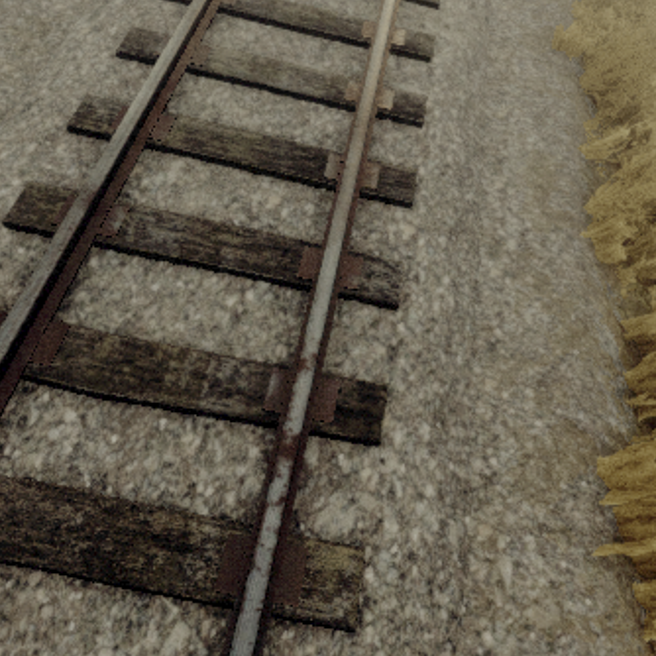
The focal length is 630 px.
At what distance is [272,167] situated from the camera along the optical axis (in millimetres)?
4661

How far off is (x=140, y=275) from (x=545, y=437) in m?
2.69

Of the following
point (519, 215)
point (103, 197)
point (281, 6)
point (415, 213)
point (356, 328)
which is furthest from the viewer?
point (281, 6)

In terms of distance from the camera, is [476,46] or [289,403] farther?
[476,46]

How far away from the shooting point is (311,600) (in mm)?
2837

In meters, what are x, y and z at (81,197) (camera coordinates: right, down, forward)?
(-1.49, -0.77, 4.00)

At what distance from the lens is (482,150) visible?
5459 millimetres

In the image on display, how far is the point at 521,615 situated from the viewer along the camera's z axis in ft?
10.2

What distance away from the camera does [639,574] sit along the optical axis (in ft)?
11.4

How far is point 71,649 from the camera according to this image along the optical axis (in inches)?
105

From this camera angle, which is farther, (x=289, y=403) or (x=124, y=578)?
(x=289, y=403)

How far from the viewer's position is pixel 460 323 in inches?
164

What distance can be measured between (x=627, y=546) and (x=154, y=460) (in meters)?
2.59

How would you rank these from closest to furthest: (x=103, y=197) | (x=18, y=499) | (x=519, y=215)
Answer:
(x=18, y=499), (x=103, y=197), (x=519, y=215)

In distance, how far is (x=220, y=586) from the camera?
9.27 feet

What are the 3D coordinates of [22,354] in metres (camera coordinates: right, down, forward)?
(-1.62, 0.16, 3.44)

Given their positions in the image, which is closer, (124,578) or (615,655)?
(124,578)

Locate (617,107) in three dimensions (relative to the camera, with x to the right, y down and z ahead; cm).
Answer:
(293, -220, 643)

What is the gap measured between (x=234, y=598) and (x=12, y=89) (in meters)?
4.32

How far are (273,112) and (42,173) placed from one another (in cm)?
178

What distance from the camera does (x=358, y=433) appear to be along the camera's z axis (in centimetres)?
341

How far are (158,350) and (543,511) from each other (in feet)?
7.79

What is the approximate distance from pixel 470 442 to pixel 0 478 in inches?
98.8
